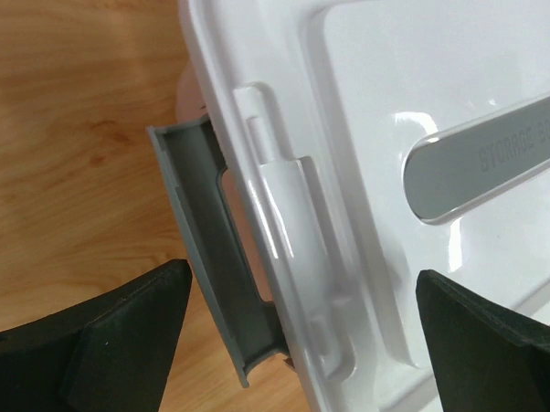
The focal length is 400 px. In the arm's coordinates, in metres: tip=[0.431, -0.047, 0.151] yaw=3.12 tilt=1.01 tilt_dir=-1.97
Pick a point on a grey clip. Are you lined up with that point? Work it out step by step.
Grey clip: at (192, 163)
Where the gripper would land if lowered straight down: (301, 272)
Error right in the picture: about -0.039 m
Error up in the picture: about 0.038 m
Picture right, in the arm's axes = (cos(yaw), sin(yaw)) = (cos(3.12), sin(3.12)) = (-1.000, 0.022)
Picture up, in the arm's axes = (-sin(yaw), cos(yaw)) = (-0.022, -1.000)
Move = error right * picture right + error up * picture up = -0.039 * (-1.000, 0.022) + 0.038 * (-0.022, -1.000) = (0.038, -0.039) m
Goal = tip + move = (0.431, -0.047) + (0.038, -0.039) = (0.469, -0.086) m
Length of the move = sqrt(0.038^2 + (-0.039)^2) = 0.054 m
Lined up (within 0.02 m)? 0.054 >= 0.02, so no
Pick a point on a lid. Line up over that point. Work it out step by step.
Lid: at (428, 150)
Where the gripper would land if lowered straight down: (301, 272)
Error right in the picture: about 0.051 m
Error up in the picture: about 0.050 m
Picture right, in the arm's axes = (cos(yaw), sin(yaw)) = (cos(3.12), sin(3.12)) = (-1.000, 0.022)
Picture up, in the arm's axes = (-sin(yaw), cos(yaw)) = (-0.022, -1.000)
Move = error right * picture right + error up * picture up = 0.051 * (-1.000, 0.022) + 0.050 * (-0.022, -1.000) = (-0.052, -0.049) m
Goal = tip + move = (0.431, -0.047) + (-0.052, -0.049) = (0.379, -0.096) m
Length of the move = sqrt((-0.052)^2 + (-0.049)^2) = 0.071 m
Already lined up (within 0.02 m)? 0.071 >= 0.02, so no
